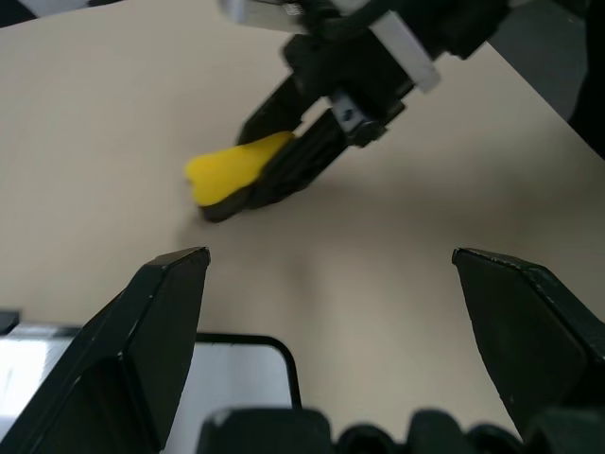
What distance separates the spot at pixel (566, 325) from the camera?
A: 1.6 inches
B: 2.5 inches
B: 2.5 inches
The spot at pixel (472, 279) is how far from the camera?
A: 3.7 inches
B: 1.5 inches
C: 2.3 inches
A: 3.7 inches
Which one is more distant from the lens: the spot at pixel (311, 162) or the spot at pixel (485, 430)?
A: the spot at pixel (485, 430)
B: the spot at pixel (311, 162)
B: the spot at pixel (311, 162)
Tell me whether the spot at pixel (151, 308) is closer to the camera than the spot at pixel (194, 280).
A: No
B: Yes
B: Yes
